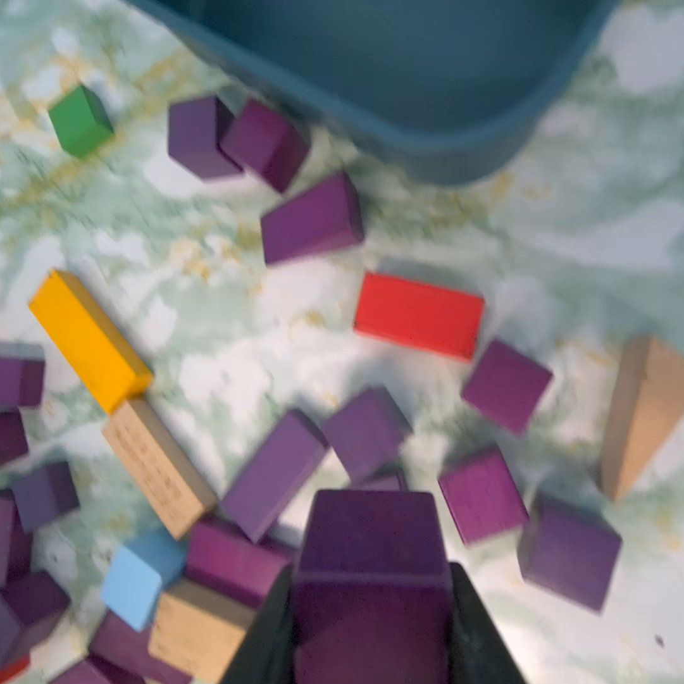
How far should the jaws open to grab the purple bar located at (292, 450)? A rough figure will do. 3 cm
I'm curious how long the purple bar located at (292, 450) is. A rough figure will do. 6 cm
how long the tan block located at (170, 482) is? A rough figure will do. 7 cm
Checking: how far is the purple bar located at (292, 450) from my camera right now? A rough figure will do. 21 cm
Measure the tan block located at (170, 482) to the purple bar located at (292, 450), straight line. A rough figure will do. 7 cm
